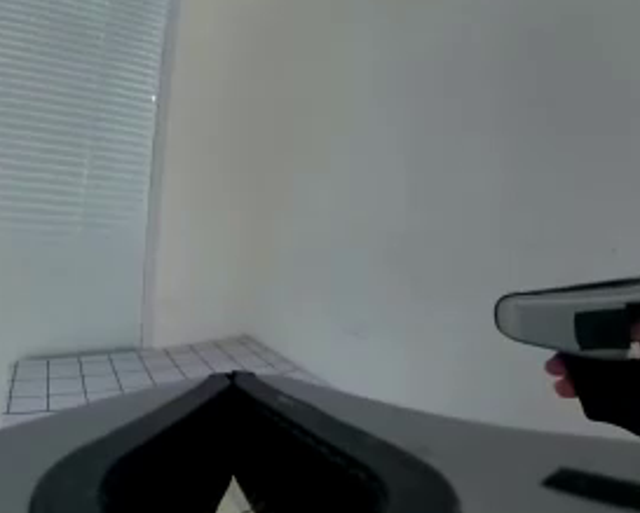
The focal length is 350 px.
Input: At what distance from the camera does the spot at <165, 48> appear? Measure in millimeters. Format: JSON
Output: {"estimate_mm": 703}
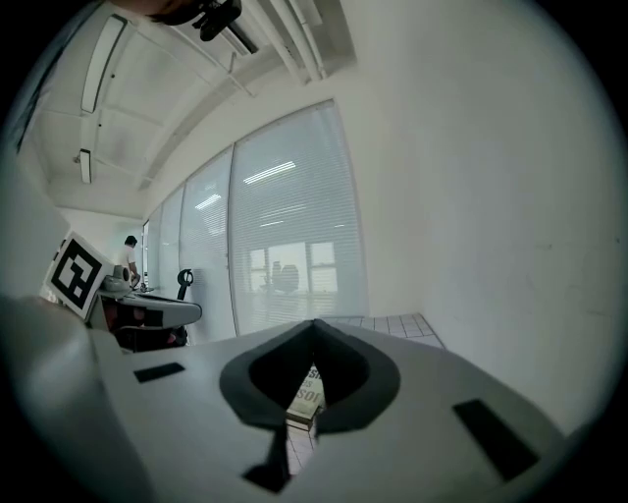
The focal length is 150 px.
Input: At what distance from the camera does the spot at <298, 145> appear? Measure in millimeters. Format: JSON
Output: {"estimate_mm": 964}
